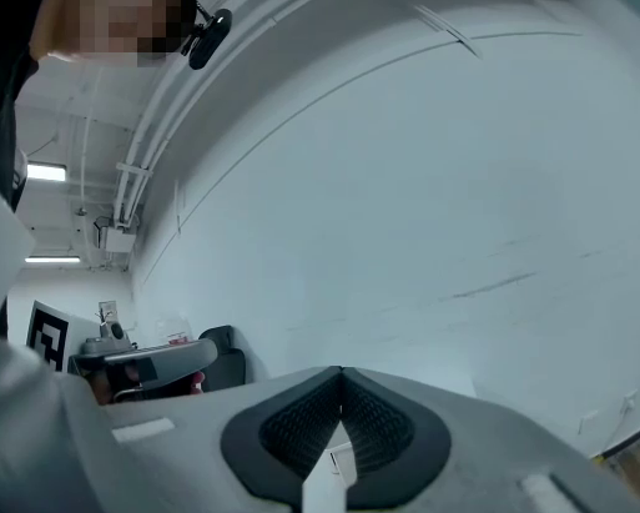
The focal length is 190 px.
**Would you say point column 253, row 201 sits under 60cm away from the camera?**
no

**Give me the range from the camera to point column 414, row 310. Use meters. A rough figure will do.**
The depth is 0.58m.

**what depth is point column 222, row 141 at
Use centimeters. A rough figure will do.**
135cm from the camera.

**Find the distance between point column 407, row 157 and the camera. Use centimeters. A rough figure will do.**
It's about 62cm away.

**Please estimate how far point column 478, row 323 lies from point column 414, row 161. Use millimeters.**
It comes to 606mm.

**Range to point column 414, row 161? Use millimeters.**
Maybe 607mm.

